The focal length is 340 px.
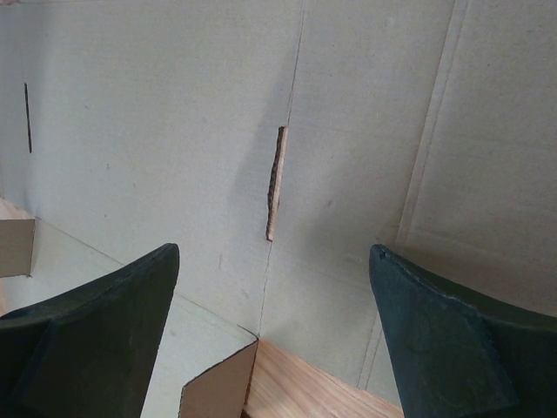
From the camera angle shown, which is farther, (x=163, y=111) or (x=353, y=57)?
(x=163, y=111)

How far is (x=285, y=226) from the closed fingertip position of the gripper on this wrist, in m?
0.030

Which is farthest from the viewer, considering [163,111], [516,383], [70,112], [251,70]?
[70,112]

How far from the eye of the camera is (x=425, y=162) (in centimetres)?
13.5

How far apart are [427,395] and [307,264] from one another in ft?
0.282

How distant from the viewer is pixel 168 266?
0.453 feet

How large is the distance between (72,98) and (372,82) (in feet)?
0.749

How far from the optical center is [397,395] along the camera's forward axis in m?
0.159

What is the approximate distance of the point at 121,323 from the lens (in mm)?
97

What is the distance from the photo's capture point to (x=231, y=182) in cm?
18.8

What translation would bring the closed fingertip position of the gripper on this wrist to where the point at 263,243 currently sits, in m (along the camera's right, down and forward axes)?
(-0.001, 0.000, 0.036)

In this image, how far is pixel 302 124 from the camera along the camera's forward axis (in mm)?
160

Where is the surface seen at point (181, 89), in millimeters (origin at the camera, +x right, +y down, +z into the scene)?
(-55, -68, 196)

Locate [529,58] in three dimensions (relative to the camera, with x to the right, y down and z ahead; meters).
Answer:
(0.085, -0.050, 0.113)

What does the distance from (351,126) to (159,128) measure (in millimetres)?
124

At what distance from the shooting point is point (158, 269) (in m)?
0.126

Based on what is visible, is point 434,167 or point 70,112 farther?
point 70,112

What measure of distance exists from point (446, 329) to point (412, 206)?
2.61 inches

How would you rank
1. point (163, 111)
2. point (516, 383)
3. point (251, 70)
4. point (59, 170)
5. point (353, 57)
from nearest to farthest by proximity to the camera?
1. point (516, 383)
2. point (353, 57)
3. point (251, 70)
4. point (163, 111)
5. point (59, 170)

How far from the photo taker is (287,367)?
0.191 metres

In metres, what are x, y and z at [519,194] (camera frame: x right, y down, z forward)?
(0.088, -0.004, 0.121)

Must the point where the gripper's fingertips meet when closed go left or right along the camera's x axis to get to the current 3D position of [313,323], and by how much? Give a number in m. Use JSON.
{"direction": "right", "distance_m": 0.026}

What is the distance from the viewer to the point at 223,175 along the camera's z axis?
0.191 metres

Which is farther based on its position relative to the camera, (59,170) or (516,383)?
(59,170)

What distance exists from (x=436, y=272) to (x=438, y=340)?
58 mm

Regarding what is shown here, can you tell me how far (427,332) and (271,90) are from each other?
12.5 cm

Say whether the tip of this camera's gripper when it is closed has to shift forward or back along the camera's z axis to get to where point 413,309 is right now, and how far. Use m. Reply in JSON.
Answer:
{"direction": "back", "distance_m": 0.045}
